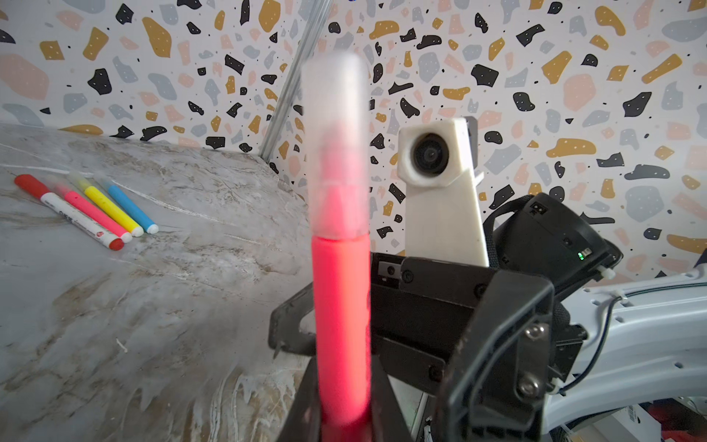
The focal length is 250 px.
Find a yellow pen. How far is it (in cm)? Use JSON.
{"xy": [94, 194], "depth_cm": 35.4}
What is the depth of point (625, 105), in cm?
46.1
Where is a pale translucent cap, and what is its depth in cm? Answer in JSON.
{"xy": [335, 74], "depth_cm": 5.3}
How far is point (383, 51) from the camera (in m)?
0.639
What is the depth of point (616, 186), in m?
0.482
